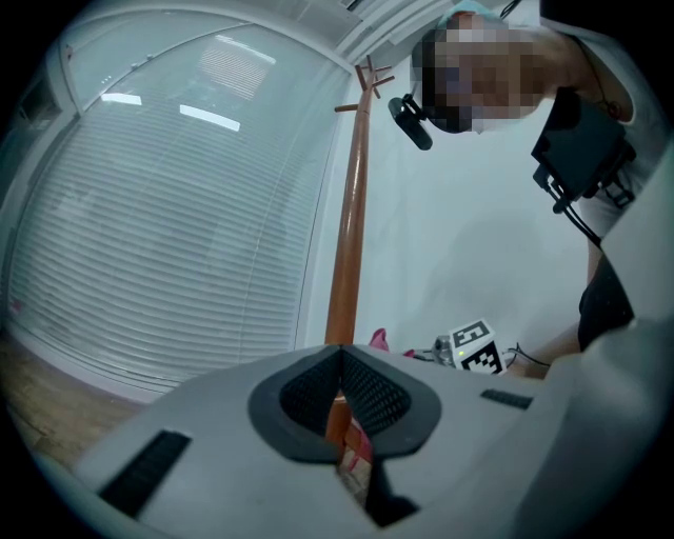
**Question:** So how far is the pole at (350, 222) from the spot at (223, 346)? (in centimeters) A rough figure will do. Digits only.
**Answer:** 43

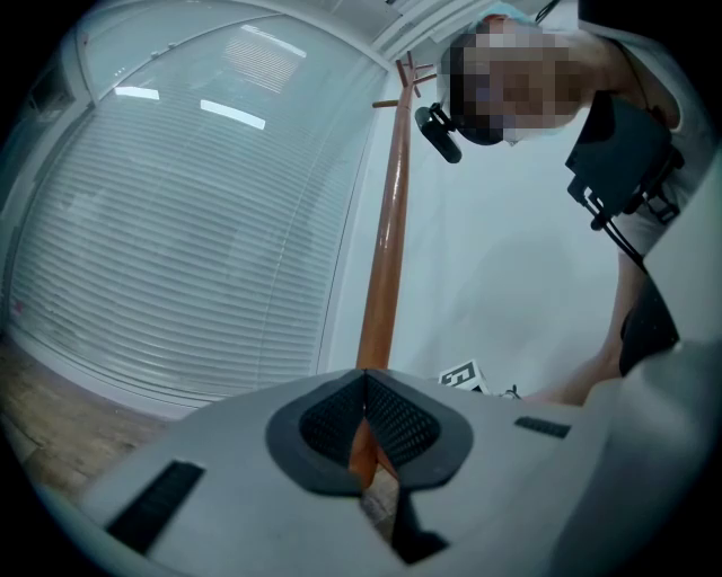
**Question:** So how far is the pole at (388, 248) from the spot at (267, 140)? (in centimeters) A rough figure will do. Digits only.
**Answer:** 53

